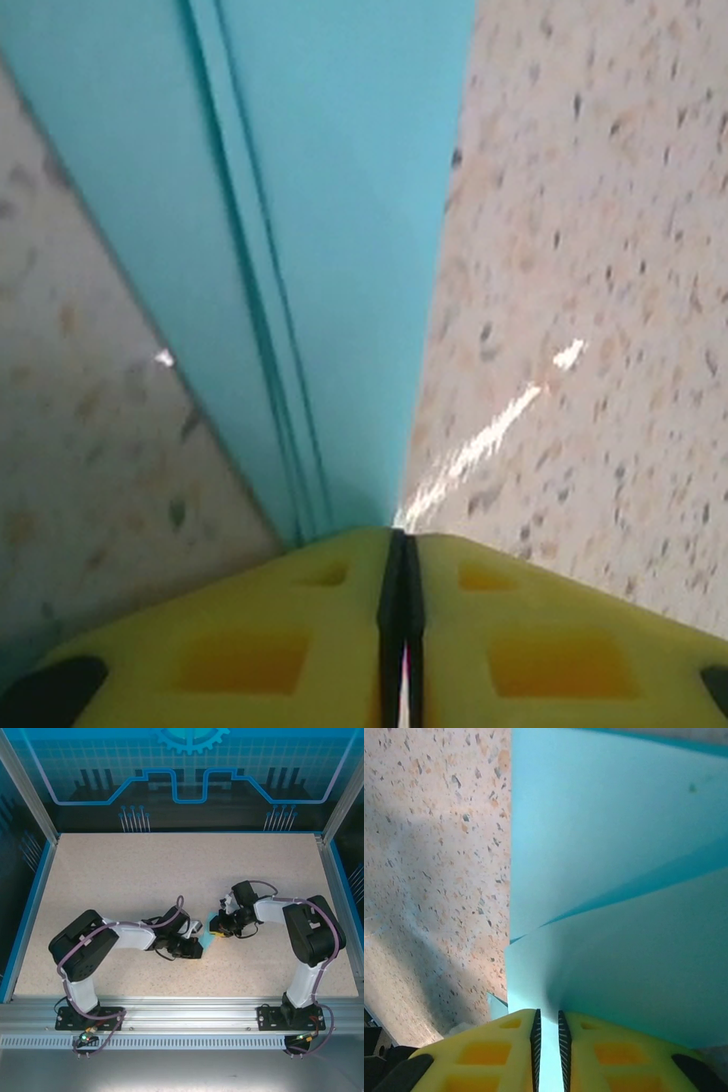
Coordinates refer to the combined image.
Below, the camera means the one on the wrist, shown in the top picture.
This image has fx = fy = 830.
Operator: How far are the tips of the gripper jaws from the folded blue paper at <326, 80> (meters)? Leave out the unit.
Robot: 0.055
